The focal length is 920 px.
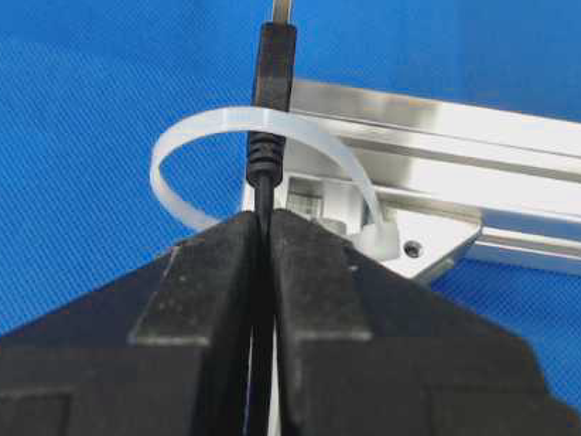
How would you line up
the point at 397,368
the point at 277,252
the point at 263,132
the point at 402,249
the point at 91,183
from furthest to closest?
the point at 91,183, the point at 402,249, the point at 263,132, the point at 277,252, the point at 397,368

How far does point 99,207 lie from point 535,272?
0.115 m

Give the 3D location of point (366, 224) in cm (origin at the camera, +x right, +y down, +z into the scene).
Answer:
(1.7, 0.1, 20.8)

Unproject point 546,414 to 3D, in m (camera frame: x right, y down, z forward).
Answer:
(0.022, 0.017, 0.080)

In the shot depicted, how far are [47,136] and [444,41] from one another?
0.121m

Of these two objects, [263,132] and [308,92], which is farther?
[308,92]

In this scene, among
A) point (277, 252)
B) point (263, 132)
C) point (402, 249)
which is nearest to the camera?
point (277, 252)

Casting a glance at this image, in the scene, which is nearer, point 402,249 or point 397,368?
point 397,368

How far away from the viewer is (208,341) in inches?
3.82

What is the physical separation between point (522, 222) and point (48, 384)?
15.8cm

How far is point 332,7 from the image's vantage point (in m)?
0.278

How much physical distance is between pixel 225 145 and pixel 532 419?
7.05 inches

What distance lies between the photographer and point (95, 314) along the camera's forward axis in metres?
0.100

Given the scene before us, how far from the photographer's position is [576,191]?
0.221 metres

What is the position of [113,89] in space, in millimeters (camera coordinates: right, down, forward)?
(-49, -36, 255)

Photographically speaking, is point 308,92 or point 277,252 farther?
point 308,92

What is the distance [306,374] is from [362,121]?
0.139m

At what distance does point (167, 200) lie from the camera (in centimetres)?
17.9

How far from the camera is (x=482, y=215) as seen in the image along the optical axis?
219mm

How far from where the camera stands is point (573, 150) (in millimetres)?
225

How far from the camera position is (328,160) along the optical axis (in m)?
0.216

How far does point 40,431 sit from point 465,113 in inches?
6.56

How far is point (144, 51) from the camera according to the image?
26.2cm
